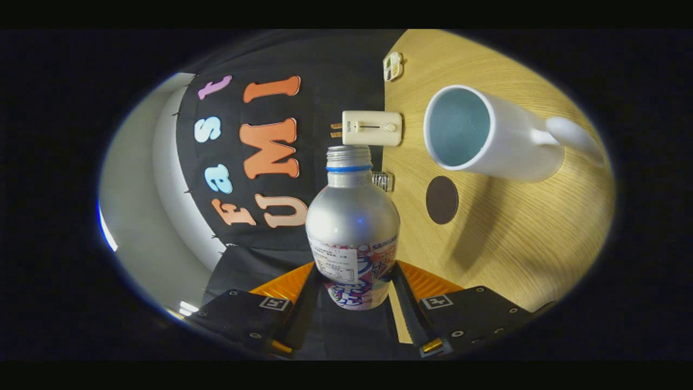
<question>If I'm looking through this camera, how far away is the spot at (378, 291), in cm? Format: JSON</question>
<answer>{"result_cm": 12.3}</answer>
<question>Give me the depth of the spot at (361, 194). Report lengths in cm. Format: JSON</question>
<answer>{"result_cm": 10.1}</answer>
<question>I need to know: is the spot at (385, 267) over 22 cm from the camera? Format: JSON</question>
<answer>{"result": false}</answer>
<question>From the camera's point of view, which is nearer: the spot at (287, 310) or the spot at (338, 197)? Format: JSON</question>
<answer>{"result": "spot at (287, 310)"}</answer>
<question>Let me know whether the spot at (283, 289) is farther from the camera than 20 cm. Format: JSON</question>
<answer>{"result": false}</answer>
